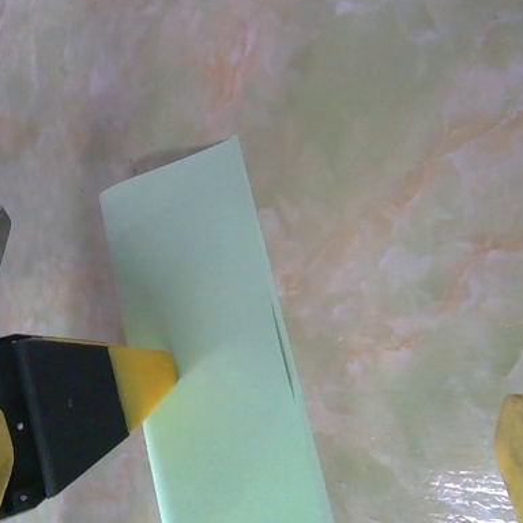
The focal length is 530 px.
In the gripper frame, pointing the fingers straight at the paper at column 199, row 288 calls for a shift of 22 mm left and 64 mm down.
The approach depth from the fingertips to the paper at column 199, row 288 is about 149 mm.
